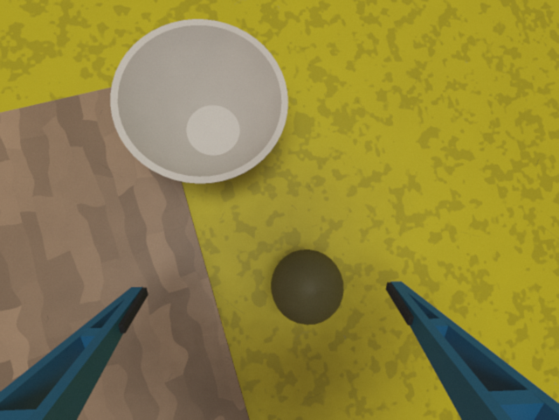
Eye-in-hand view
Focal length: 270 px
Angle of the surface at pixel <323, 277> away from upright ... 65 degrees
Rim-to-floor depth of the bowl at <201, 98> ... 0.04 m
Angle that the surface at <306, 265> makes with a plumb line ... 50 degrees
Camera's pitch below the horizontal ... 81 degrees
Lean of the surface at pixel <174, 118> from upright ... 34 degrees
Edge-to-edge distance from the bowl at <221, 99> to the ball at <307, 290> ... 0.05 m
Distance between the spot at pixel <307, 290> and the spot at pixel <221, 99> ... 0.13 m
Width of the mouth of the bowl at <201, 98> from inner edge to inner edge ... 0.08 m
